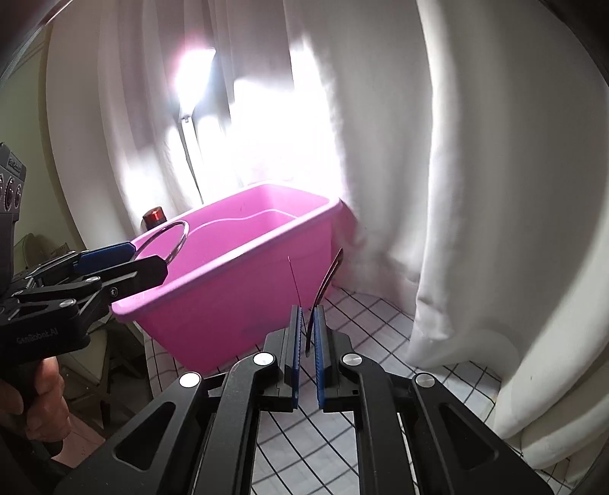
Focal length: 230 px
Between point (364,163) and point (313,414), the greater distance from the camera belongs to point (364,163).
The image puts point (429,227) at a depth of 20.8 centimeters.
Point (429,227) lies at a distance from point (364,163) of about 14.9 centimeters.
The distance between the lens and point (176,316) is 24.9 centimeters.
